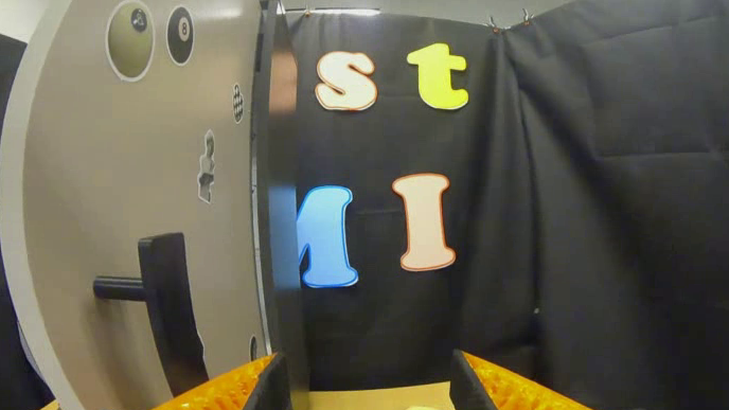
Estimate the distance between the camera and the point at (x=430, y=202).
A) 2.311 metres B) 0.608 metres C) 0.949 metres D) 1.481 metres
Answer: C)
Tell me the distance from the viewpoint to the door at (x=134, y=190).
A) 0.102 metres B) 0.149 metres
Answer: B)
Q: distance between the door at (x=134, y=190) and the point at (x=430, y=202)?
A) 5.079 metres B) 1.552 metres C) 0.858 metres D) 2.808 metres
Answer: C)
